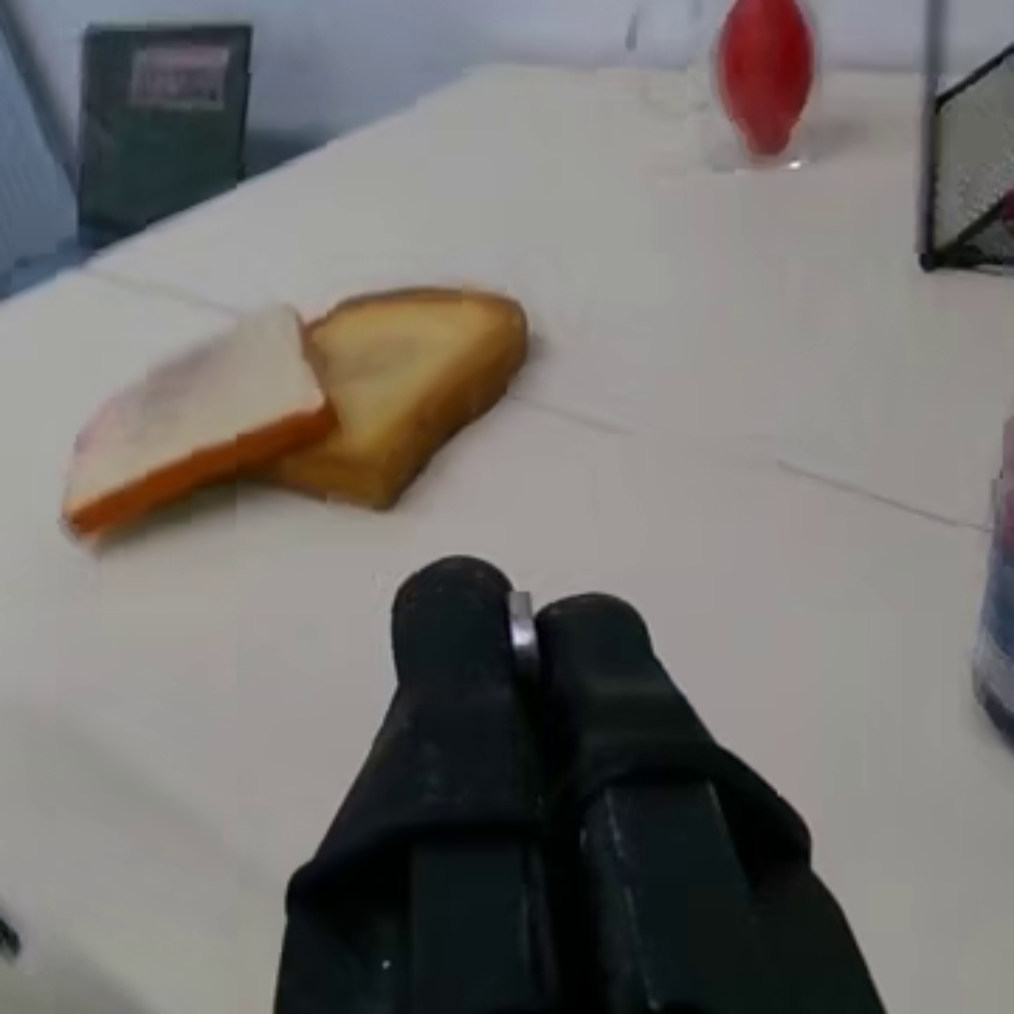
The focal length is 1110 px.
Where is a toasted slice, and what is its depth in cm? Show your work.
Location: (238, 401)
Edge pixels: (72, 470), (312, 365)
Span in pixels = √((312 - 72)² + (470 - 365)²) = 262 px
Physical span ≈ 10.2 cm
Distance from the camera = focal length · physical span / span in pixels = 1110 · 10.2 / 262 = 43.2 cm
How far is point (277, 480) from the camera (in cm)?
41.7
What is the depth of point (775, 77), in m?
0.542
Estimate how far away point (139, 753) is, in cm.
31.9
